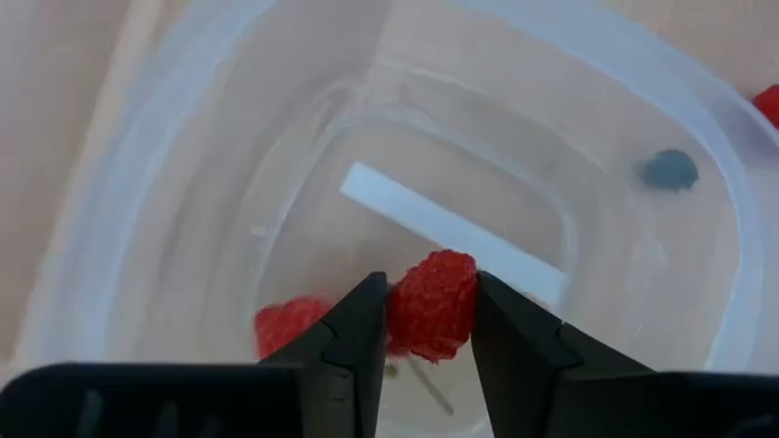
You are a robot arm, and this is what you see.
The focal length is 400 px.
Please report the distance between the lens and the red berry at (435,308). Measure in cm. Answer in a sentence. The distance between the lens and the red berry at (435,308) is 9 cm.
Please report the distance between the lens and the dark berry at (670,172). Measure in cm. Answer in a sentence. The distance between the lens and the dark berry at (670,172) is 14 cm.
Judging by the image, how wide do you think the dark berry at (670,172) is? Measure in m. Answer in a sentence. The real-world width of the dark berry at (670,172) is close to 0.02 m.
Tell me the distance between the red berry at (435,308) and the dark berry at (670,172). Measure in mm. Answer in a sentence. The distance separating the red berry at (435,308) and the dark berry at (670,172) is roughly 106 mm.
